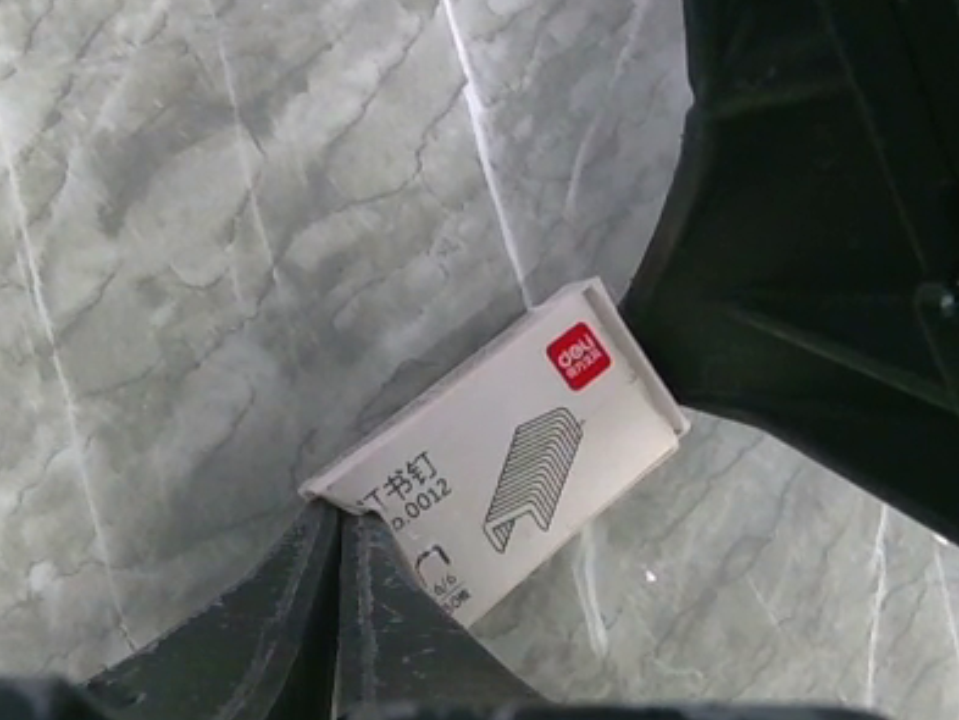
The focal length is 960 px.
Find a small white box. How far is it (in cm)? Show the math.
Position in the image: (545, 428)
Endpoints: (446, 379), (568, 541)
Size in pixels = √((568 − 446)² + (541 − 379)²) = 203 px
Real size ≈ 3.2 cm
Depth = focal length × real size / size in pixels = 960 × 3.2 / 203 = 15.1 cm
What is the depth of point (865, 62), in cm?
6.9
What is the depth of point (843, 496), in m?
0.184
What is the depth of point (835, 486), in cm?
18.3
